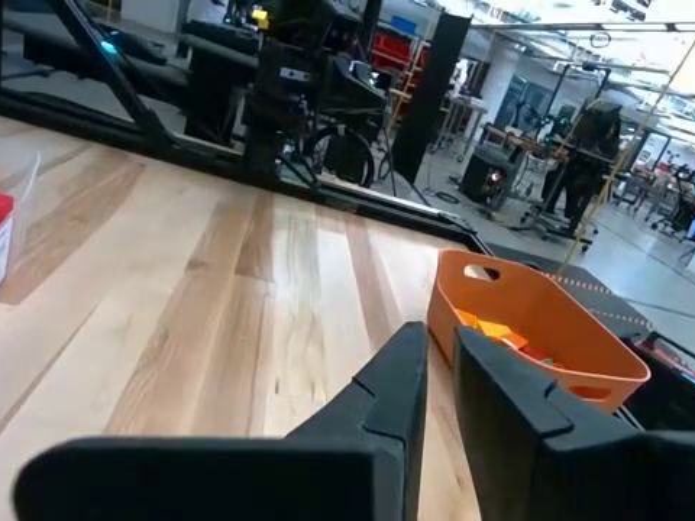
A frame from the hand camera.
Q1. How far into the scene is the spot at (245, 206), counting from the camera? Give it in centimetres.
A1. 64.9 cm

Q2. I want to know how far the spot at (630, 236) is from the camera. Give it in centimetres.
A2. 486.4 cm

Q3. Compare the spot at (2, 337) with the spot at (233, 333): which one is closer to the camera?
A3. The spot at (2, 337)

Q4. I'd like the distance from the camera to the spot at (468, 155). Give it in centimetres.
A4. 499.9 cm

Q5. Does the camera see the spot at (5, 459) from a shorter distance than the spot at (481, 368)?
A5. No

